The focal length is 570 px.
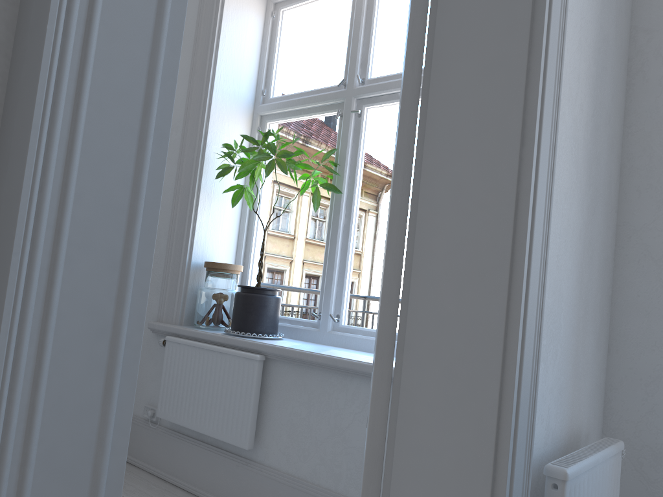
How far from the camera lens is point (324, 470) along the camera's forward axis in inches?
88.0

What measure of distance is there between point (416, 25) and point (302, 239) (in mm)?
1830

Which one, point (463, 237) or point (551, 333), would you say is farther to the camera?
point (551, 333)

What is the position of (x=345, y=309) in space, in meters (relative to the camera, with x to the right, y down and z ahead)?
(0.07, 0.27, 2.73)

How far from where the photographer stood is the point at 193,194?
2982mm

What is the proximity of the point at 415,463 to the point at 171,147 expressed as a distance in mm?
2527

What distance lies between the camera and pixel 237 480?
2.50 m

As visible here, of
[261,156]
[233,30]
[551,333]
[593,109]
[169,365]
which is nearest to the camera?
[551,333]

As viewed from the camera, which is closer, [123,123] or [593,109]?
[123,123]

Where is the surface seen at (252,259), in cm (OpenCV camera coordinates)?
(-44, 3, 316)

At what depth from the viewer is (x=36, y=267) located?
1.20 ft

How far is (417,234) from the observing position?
1155mm

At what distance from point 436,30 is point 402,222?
406 mm

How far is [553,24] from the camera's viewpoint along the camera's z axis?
42.7 inches

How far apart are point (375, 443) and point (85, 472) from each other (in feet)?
2.67

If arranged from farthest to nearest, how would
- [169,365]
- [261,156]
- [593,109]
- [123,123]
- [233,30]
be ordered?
[233,30], [169,365], [261,156], [593,109], [123,123]

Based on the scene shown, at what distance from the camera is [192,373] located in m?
2.69

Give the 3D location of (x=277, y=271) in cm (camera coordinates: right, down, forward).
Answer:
(-29, 10, 304)

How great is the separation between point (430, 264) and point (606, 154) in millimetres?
781

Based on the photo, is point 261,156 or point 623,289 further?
point 261,156

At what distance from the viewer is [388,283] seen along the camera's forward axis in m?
1.16

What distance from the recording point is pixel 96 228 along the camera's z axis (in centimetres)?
40

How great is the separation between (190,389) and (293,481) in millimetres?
697
